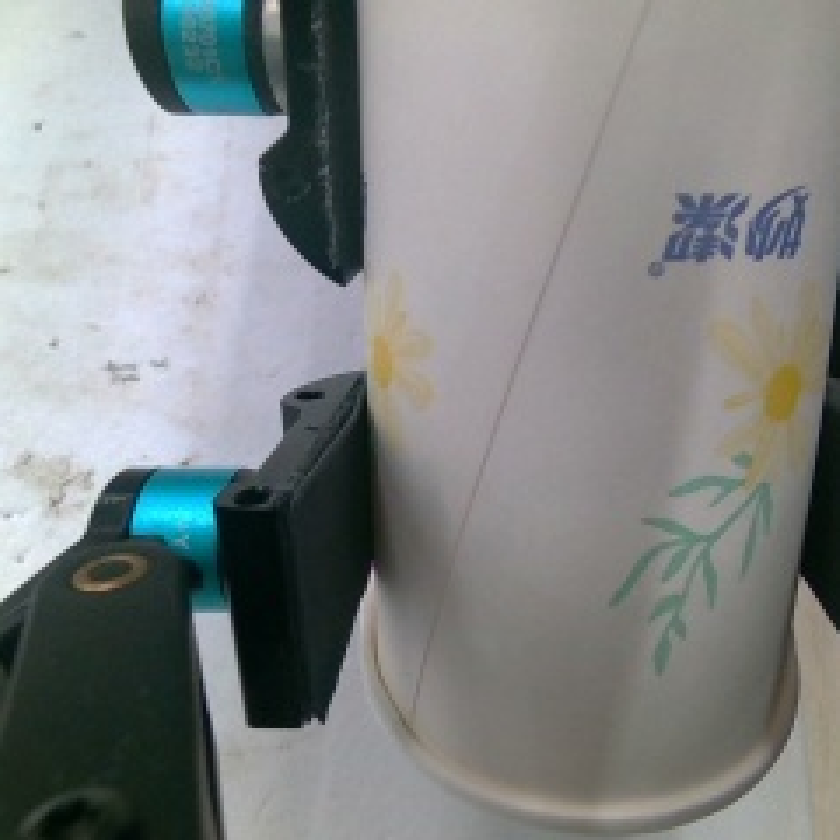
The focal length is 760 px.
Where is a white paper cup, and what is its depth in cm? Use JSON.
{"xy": [610, 138], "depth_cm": 5.8}
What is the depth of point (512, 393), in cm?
6.5
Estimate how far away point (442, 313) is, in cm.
6.6
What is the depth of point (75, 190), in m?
0.209
